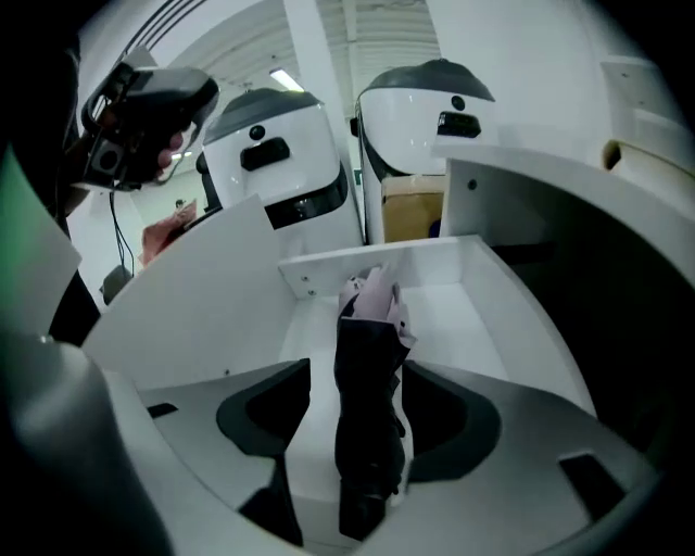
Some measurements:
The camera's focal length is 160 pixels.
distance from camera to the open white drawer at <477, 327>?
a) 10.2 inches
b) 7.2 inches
b)
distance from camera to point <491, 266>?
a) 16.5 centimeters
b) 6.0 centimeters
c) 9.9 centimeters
a)
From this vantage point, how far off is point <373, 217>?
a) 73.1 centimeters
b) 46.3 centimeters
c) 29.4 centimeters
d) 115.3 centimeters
a)
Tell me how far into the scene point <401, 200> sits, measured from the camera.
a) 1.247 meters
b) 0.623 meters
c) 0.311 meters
c)
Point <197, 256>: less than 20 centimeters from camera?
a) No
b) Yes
b)
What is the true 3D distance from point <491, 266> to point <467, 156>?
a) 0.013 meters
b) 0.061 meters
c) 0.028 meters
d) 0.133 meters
d)
